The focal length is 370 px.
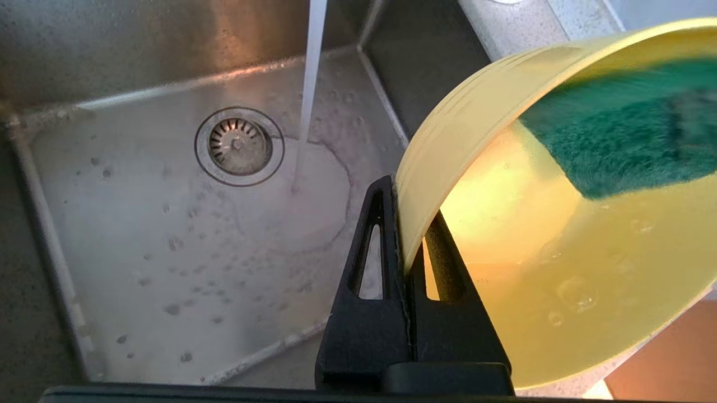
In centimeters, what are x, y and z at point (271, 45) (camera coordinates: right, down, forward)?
(-12.8, -22.6, 52.7)

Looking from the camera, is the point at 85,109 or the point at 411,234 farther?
the point at 85,109

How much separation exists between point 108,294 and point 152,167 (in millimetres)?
163

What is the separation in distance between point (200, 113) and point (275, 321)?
304mm

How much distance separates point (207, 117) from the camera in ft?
1.702

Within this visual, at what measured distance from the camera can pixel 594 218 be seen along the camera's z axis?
157 mm

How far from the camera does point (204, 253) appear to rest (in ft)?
1.521

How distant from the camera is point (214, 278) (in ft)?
1.500

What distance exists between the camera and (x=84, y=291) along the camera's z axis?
0.420 metres

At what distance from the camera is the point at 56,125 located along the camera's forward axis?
18.25 inches

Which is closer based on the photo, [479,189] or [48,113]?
[479,189]

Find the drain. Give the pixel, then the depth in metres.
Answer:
(238, 146), 0.518 metres

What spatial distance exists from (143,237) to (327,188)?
243 mm

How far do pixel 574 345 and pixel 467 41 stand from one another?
358 mm

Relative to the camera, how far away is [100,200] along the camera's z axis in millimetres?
453

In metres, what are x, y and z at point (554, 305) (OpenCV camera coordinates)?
(0.080, 0.042, 0.153)

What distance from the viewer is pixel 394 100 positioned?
22.48 inches

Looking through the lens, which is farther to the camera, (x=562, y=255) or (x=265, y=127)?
(x=265, y=127)
